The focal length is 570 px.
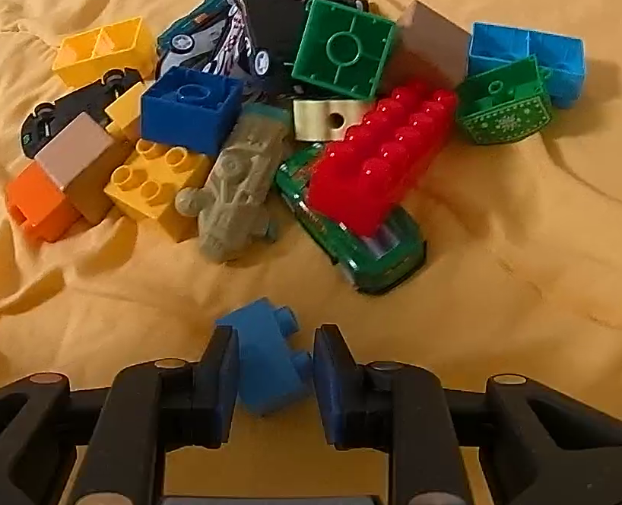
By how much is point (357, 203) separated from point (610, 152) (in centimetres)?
10.9

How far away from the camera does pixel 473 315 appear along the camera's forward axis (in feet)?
0.58

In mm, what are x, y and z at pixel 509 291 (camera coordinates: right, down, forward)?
(65, 13, 177)

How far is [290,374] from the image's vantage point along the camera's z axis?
15.2 cm

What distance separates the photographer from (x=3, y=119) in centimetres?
26.5

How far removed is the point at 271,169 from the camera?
8.24 inches

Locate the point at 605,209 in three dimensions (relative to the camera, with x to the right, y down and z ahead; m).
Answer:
(0.106, -0.014, 0.184)

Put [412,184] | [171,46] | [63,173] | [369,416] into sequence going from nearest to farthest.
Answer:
[369,416] < [412,184] < [63,173] < [171,46]

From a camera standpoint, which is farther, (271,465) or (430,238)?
(430,238)

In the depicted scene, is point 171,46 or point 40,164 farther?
point 171,46

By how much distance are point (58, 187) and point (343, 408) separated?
17.4 centimetres

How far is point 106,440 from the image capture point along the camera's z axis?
0.234 feet

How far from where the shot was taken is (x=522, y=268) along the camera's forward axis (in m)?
0.18

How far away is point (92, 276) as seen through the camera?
20.7cm

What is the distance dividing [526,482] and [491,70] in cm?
17.4

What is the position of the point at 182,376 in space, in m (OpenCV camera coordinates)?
(-0.023, 0.022, 0.099)

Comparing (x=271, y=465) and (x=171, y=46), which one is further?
(x=171, y=46)

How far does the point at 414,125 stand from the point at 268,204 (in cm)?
6.3

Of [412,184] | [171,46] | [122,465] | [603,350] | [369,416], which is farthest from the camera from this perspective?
[171,46]

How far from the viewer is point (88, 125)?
0.22 meters

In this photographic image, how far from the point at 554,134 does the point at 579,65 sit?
3.2cm

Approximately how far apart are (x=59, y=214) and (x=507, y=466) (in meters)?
0.20

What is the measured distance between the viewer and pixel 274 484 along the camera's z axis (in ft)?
0.52
